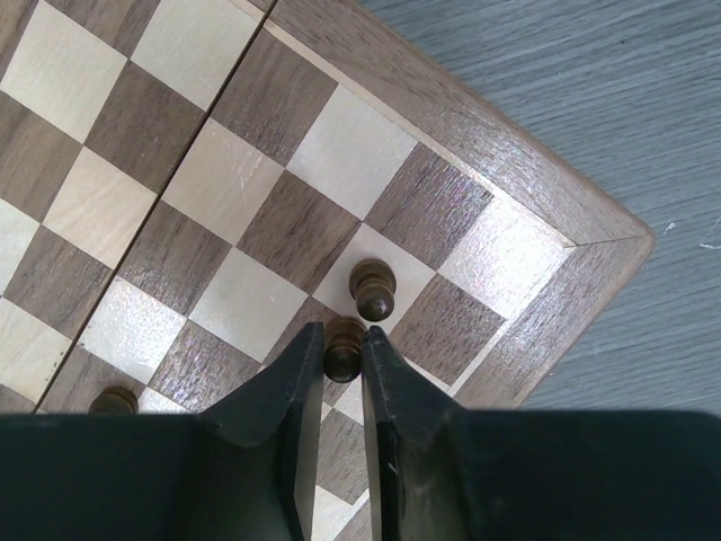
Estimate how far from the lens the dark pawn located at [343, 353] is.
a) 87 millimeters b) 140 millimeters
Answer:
b
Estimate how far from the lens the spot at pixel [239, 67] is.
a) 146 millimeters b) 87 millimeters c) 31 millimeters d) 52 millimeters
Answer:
a
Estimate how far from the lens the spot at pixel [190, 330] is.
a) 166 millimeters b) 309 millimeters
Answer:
a
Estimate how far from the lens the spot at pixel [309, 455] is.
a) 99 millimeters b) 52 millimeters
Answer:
a
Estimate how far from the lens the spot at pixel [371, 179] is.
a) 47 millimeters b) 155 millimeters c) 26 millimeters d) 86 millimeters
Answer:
b
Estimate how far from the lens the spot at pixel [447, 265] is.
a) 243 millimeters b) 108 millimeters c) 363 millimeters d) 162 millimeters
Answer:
d
